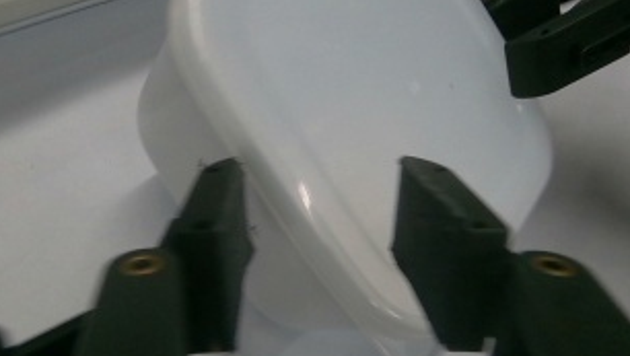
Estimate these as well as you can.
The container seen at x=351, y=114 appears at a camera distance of 134 mm.
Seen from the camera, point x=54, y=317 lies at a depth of 132 mm.
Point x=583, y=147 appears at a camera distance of 297 mm.
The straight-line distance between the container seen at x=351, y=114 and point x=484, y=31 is 86 mm.
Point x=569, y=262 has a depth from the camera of 76 mm.
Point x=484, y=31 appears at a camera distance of 185 mm.
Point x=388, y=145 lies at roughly 139 mm from the camera.
